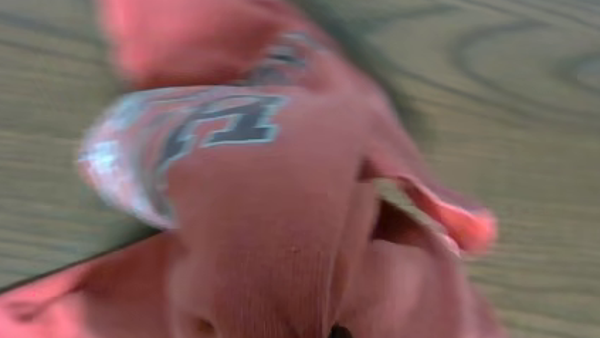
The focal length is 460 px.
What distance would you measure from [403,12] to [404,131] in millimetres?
100

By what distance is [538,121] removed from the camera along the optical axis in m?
0.401

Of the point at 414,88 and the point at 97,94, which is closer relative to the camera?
the point at 97,94

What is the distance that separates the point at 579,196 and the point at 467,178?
0.365 feet

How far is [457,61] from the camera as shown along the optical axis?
391mm

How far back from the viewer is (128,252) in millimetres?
317

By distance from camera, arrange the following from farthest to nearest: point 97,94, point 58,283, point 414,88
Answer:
point 414,88, point 97,94, point 58,283

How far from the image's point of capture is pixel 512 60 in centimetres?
40.2

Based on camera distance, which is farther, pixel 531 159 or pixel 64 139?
pixel 531 159

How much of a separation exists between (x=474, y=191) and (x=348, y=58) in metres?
0.151

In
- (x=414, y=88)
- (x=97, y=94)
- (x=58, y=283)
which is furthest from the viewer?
(x=414, y=88)

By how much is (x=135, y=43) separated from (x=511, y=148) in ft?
1.027

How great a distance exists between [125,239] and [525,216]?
323mm

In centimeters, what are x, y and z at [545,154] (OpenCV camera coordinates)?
(21.5, -1.3, 39.8)

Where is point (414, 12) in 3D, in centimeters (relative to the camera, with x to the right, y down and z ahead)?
(9.6, -13.1, 38.8)

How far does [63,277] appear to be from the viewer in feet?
1.014

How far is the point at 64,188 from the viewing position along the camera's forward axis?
1.056 feet

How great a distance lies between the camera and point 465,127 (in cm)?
38.6

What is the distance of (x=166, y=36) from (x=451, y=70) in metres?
0.230

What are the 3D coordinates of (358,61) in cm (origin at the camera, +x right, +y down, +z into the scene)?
(4.7, -8.6, 37.3)

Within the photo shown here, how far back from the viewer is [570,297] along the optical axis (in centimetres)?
38.8

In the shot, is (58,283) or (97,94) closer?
(58,283)

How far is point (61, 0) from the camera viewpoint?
1.101 feet
